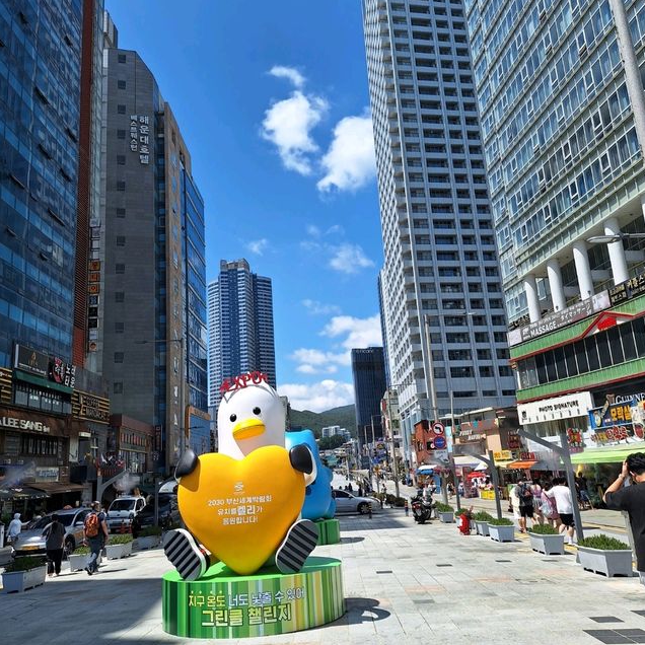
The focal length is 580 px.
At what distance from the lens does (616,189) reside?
30615 millimetres

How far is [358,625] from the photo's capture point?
8499 mm

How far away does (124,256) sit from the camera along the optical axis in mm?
74920

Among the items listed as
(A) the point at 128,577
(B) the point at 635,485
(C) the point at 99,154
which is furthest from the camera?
(C) the point at 99,154

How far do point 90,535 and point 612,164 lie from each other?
99.3ft

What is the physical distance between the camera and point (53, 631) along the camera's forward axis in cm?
937

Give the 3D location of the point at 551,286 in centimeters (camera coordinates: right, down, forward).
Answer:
(1554, -244, 3907)

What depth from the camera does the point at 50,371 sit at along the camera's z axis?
41.0 m

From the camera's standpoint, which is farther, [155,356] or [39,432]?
[155,356]

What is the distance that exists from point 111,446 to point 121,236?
32331 millimetres

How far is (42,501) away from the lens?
39813mm

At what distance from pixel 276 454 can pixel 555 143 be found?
112 feet

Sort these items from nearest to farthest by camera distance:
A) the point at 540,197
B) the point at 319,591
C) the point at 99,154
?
the point at 319,591 → the point at 540,197 → the point at 99,154

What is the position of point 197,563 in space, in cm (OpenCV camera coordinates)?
(-187, 359, 857)

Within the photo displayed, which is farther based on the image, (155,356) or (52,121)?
(155,356)

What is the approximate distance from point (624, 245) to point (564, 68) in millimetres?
11697

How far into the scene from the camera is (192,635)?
8292 mm

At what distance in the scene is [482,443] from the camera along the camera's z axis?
52693 mm

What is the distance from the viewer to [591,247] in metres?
36.3

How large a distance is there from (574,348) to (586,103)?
46.2 ft

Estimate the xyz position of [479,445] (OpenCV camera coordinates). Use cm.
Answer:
(1436, 1130, 5269)

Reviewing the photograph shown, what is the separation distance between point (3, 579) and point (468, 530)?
14419 millimetres

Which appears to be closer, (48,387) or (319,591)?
(319,591)
